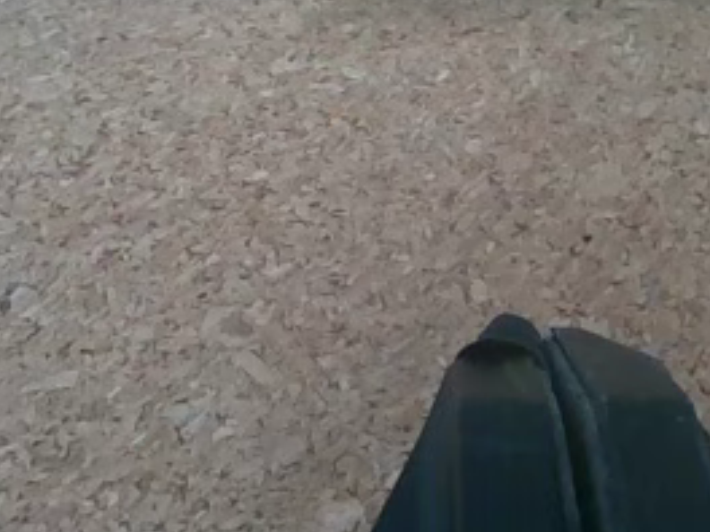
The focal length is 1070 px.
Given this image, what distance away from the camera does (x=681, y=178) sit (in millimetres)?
127

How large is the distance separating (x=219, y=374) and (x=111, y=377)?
1.1 cm

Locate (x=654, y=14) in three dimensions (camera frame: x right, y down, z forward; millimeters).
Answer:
(44, -37, 150)

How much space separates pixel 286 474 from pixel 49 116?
64mm

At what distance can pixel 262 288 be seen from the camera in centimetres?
11.9

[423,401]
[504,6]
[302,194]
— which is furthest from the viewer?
[504,6]

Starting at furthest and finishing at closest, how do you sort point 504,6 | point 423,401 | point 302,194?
point 504,6, point 302,194, point 423,401

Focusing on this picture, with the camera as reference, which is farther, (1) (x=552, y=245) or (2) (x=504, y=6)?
(2) (x=504, y=6)

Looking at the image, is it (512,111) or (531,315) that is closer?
(531,315)

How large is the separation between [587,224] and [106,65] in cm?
6.9

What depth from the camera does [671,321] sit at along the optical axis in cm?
11.2

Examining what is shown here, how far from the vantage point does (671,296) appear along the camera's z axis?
11.5 cm

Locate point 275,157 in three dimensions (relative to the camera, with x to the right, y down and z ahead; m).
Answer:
(-0.010, -0.014, 0.133)

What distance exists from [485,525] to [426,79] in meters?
0.087

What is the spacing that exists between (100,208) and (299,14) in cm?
4.4

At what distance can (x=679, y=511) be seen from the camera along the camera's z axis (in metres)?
0.066

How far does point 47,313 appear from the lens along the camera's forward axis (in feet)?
0.388

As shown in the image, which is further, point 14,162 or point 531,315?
point 14,162

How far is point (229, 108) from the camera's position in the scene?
0.460 feet

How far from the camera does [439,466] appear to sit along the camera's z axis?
2.97 inches

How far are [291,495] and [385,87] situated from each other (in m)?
0.062

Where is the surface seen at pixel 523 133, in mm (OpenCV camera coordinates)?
(22, -17, 134)

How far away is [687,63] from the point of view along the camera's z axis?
142 mm
